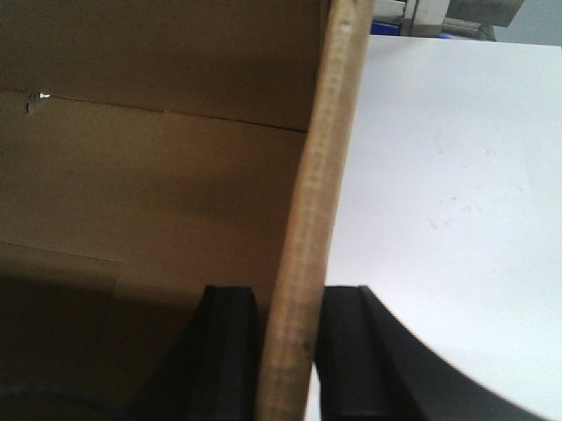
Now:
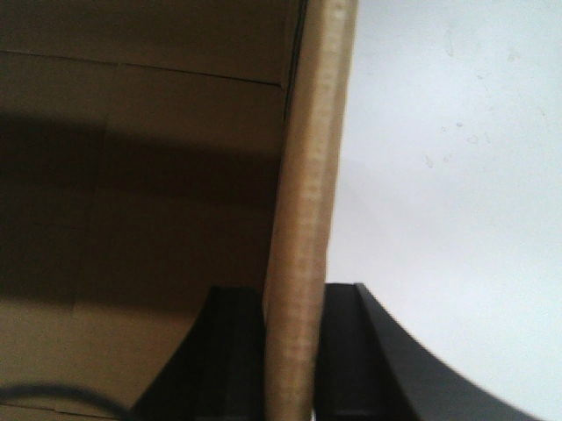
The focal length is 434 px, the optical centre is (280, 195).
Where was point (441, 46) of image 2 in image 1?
[431, 147]
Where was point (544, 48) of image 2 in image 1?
[514, 145]
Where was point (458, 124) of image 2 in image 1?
[452, 198]
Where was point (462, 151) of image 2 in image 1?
[458, 217]
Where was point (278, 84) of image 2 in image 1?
hidden
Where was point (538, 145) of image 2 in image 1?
[521, 211]
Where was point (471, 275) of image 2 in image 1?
[481, 313]
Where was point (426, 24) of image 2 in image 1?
[418, 133]
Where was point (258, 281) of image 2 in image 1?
hidden
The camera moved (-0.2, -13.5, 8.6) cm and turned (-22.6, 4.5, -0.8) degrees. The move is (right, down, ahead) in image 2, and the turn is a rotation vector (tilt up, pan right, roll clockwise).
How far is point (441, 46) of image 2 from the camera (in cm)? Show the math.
Same point in image 1: (431, 147)
Lens distortion: small
With the camera's turn undone = (431, 147) rotated by (22.6, -4.5, 0.8) degrees = (412, -39)
Disparity in y = -39 - 46 = -85 px
Pixels from centre = -39 - 195 = -234 px
Depth = (focal length · move down - pixels from centre · move ahead) / disparity = (434 · (-13.5) - (-234) · 8.6) / (-85) = (-5859 - (-2012.4)) / (-85) = -3846.6 / (-85) = 45.3 cm
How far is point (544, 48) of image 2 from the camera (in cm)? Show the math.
Same point in image 1: (514, 145)
Lens distortion: small
With the camera's turn undone = (514, 145) rotated by (22.6, -4.5, 0.8) degrees = (501, -37)
Disparity in y = -37 - 48 = -85 px
Pixels from centre = -37 - 195 = -232 px
Depth = (focal length · move down - pixels from centre · move ahead) / disparity = (434 · (-13.5) - (-232) · 8.6) / (-85) = (-5859 - (-1995.2)) / (-85) = -3863.8 / (-85) = 45.5 cm
